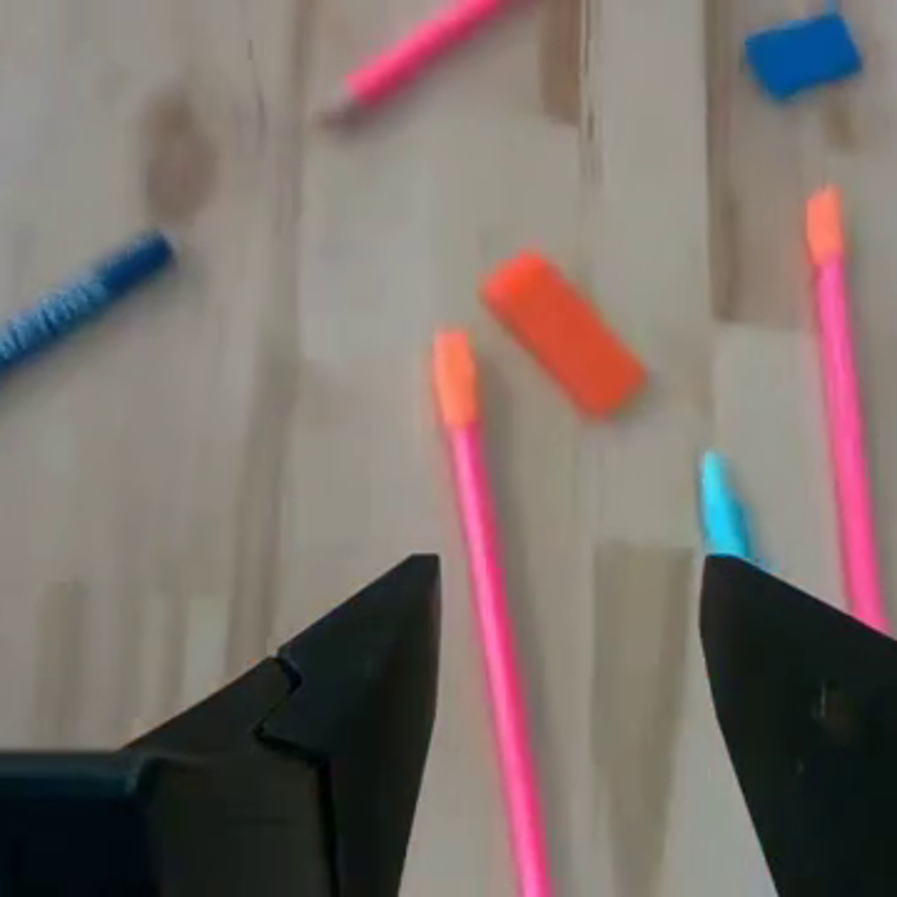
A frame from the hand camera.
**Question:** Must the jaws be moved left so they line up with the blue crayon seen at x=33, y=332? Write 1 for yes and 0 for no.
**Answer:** 1

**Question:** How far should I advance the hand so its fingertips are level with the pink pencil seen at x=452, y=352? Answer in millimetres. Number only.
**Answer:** 117

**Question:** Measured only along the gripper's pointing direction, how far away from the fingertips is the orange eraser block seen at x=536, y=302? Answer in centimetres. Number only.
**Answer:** 13.1

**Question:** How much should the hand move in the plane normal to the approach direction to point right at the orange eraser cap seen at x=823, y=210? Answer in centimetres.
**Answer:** 9.3 right; 4.1 up

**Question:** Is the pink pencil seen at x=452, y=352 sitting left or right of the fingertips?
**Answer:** left

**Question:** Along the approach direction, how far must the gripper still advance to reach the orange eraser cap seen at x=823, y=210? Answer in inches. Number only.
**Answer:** 7.3

